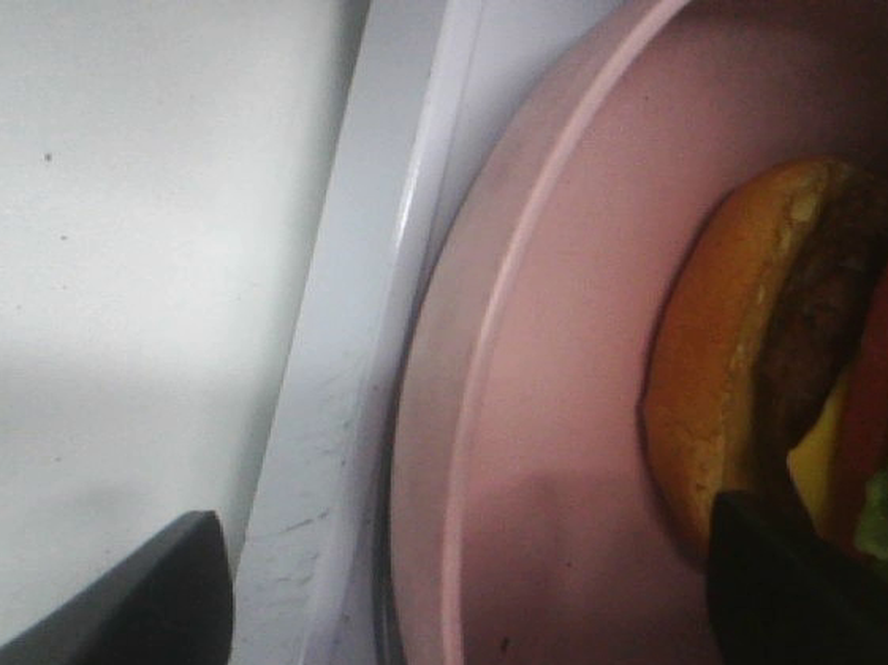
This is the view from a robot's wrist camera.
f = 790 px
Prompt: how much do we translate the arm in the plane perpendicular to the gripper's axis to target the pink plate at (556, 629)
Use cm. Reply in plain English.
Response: In its own frame, the gripper should go toward the pink plate by 2.2 cm to the right and 4.6 cm down.

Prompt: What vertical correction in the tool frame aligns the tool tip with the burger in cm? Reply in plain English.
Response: Aligning the fingers with the burger, as seen in the wrist camera, takes a vertical move of 1.4 cm up.

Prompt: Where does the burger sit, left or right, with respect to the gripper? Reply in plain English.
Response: For alignment with the burger, the direction of travel is right.

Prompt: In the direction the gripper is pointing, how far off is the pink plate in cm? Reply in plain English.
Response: The gripper's remaining advance to be level with the pink plate is 3.8 cm.

